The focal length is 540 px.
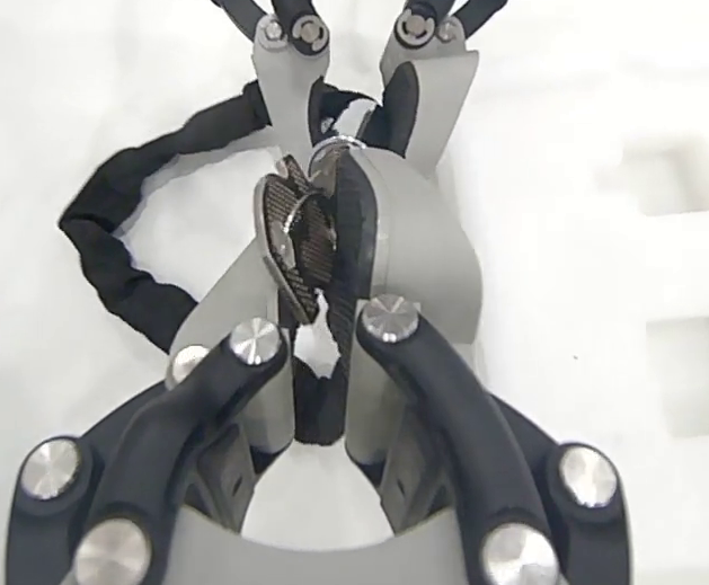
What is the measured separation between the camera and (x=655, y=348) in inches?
9.55

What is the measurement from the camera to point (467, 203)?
24.8cm

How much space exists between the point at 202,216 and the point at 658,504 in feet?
0.819

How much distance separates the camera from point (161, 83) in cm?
30.8

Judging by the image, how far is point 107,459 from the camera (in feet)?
0.260

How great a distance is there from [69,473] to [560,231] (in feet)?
0.738

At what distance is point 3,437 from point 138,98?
19.6 centimetres

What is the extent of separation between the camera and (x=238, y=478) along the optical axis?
9.1 centimetres

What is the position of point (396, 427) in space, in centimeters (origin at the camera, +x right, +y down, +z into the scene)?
(0.6, 2.2, 9.2)

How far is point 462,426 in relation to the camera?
0.076 metres

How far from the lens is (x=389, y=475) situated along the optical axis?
0.316ft

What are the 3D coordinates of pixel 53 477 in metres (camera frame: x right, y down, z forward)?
(-0.040, 0.024, 0.073)

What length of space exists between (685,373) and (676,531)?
0.062 meters

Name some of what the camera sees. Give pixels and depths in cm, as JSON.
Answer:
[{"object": "key", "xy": [303, 239], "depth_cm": 11.3}]

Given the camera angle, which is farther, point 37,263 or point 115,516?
point 37,263

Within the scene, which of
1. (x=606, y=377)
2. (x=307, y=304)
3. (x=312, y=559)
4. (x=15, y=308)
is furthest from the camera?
(x=15, y=308)

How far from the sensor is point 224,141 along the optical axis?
288 millimetres

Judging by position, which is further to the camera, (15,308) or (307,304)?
(15,308)
